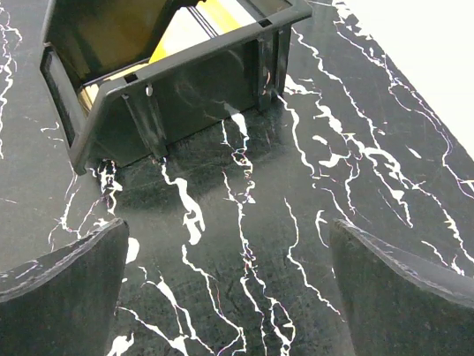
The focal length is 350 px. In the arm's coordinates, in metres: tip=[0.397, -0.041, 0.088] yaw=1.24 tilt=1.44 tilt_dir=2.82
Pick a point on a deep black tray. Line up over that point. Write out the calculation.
Deep black tray: pixel (107, 22)
Where the gripper would land: (238, 284)
Offset right in the picture ≈ -0.098 m
Offset up in the picture ≈ 0.190 m
Picture right, in the arm's axes = (cos(yaw), sin(yaw)) = (cos(1.24), sin(1.24)) = (0.325, 0.946)
Picture up, in the arm's axes = (-sin(yaw), cos(yaw)) = (-0.946, 0.325)
Move = offset right × picture right + offset up × picture up = -0.098 × (0.325, 0.946) + 0.190 × (-0.946, 0.325) = (-0.212, -0.031) m
New position = tip + move = (0.397, -0.041) + (-0.212, -0.031) = (0.185, -0.072) m
Length of the move = √((-0.212)² + (-0.031)²) = 0.214 m
Lined up already (within 0.02 m)? 0.214 ≥ 0.02, so no
